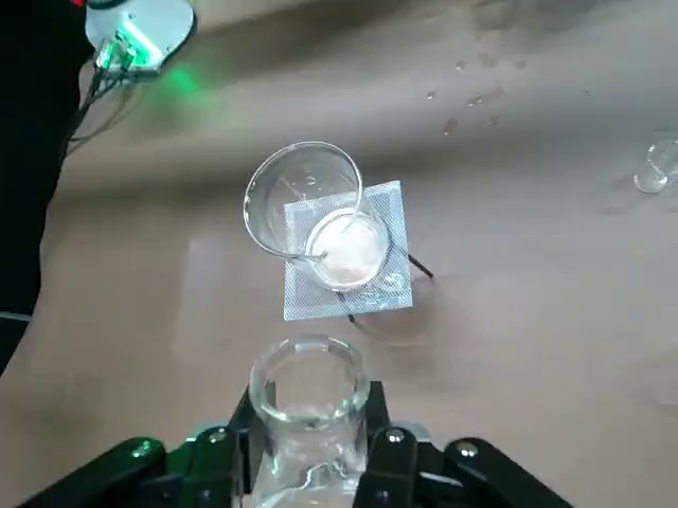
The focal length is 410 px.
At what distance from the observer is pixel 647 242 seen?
43.4 cm

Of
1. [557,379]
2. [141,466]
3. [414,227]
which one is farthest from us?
[414,227]

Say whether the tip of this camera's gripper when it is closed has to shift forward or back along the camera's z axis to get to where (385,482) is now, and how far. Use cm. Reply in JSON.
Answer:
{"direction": "back", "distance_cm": 7.3}

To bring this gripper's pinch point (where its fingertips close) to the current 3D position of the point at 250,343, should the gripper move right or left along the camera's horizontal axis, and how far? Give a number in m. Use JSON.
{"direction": "left", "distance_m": 0.112}

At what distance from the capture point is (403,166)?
0.553 m

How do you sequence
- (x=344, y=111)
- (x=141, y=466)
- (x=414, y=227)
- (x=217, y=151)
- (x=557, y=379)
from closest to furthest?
(x=141, y=466), (x=557, y=379), (x=414, y=227), (x=344, y=111), (x=217, y=151)

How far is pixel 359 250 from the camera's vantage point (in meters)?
0.392

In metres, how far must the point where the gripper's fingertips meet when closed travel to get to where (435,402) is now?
0.337

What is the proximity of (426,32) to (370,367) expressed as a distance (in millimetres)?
492

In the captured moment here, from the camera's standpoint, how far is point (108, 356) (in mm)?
616

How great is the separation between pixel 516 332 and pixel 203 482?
42.9 centimetres

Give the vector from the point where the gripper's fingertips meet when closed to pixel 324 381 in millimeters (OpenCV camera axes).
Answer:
(2, -6, 2)

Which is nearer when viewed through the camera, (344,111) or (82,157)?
(344,111)

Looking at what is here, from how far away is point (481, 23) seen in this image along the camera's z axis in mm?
582

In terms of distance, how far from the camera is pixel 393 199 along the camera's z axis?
399mm

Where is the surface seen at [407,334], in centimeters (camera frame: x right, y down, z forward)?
(7.9, 9.4, 48.6)

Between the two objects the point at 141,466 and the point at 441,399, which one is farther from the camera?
the point at 441,399

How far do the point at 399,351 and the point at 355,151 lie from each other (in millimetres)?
284

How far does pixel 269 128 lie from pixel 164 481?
614mm

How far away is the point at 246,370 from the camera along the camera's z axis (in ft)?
1.765

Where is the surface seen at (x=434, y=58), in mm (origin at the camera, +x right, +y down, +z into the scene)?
(137, -285, 590)

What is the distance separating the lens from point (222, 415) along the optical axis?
20.83 inches

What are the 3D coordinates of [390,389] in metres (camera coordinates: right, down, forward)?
(0.058, 0.155, 0.473)

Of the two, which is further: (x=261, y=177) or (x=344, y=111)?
(x=344, y=111)

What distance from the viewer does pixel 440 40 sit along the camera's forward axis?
0.596m

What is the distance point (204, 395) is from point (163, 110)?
512mm

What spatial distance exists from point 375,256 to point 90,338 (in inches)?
20.06
